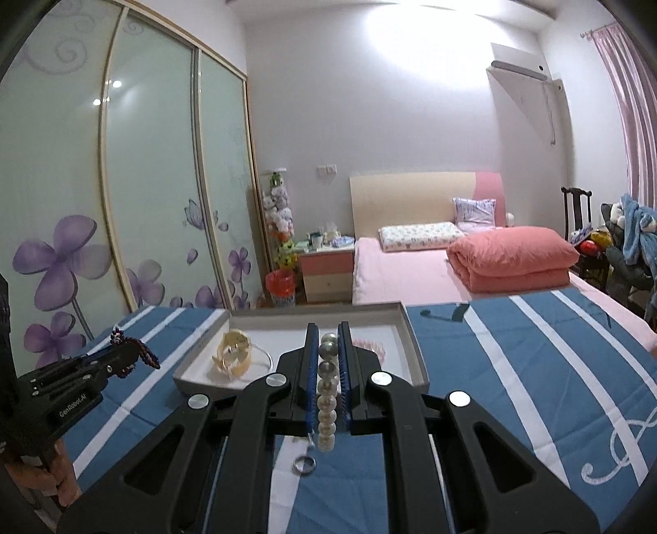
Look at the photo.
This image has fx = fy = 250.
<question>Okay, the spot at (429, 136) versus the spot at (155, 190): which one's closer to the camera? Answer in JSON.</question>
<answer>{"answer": "spot at (155, 190)"}</answer>
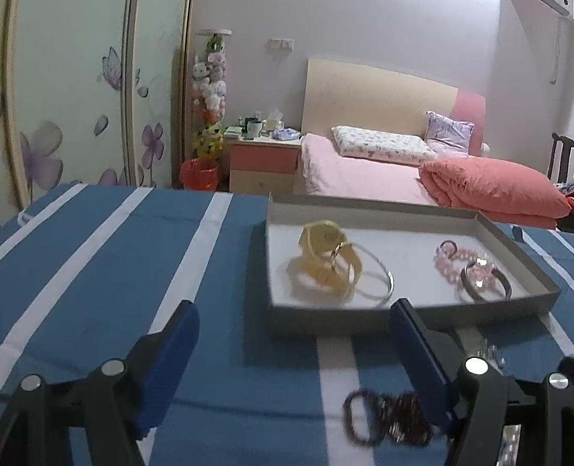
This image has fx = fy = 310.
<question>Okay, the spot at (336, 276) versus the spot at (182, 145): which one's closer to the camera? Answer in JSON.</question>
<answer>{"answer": "spot at (336, 276)"}</answer>
